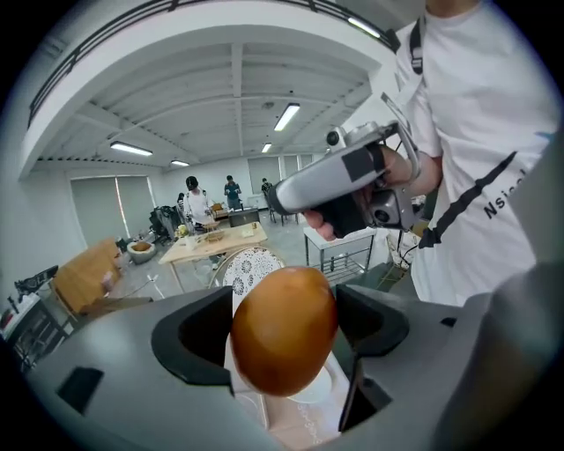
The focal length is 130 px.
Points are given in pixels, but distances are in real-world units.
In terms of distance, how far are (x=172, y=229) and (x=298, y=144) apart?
5.525 meters

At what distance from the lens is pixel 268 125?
2.912 m

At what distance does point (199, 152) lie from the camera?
3829mm

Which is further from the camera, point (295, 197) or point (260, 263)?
point (260, 263)

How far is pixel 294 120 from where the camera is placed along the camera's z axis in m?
2.750

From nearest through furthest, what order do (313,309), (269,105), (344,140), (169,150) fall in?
(313,309) < (344,140) < (269,105) < (169,150)

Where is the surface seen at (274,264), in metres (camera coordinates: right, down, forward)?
(-0.052, 0.207, 0.656)

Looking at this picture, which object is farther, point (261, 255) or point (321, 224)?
point (261, 255)

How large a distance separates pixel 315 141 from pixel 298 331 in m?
5.563

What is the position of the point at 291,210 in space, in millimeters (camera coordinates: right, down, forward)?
(4, -8, 86)

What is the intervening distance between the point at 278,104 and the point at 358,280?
3118mm

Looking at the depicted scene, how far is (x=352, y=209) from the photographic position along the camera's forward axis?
0.459 feet

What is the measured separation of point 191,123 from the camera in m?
1.983

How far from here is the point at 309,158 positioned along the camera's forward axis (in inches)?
223.11

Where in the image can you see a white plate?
(318, 388)

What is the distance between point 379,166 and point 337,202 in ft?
0.179

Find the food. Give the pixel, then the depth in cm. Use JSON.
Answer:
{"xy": [285, 331], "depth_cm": 7.0}

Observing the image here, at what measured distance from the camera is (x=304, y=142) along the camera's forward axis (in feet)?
14.704

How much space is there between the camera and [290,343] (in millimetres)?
66
